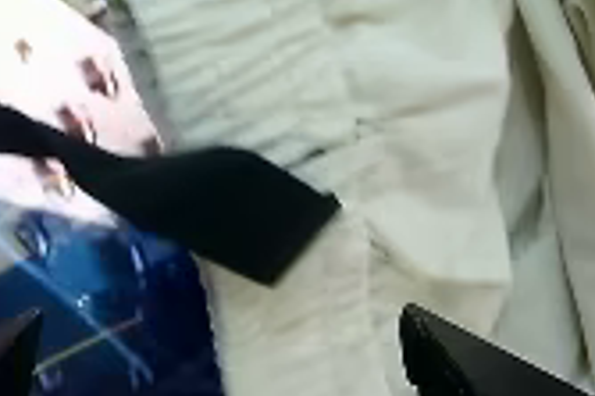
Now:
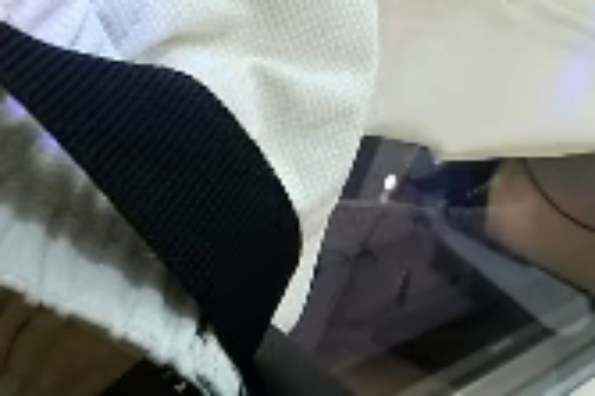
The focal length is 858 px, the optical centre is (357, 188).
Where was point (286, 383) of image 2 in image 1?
on the gripper
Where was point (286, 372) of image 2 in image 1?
on the gripper
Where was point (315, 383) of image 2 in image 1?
on the gripper
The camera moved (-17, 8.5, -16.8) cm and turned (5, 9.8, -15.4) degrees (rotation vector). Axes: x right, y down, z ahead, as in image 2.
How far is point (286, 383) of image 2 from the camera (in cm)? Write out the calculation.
In image 1: it moves with the camera, so can't triangulate
Depth ≈ 12.5 cm
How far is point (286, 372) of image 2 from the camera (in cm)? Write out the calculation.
In image 1: it moves with the camera, so can't triangulate
Depth ≈ 12.8 cm
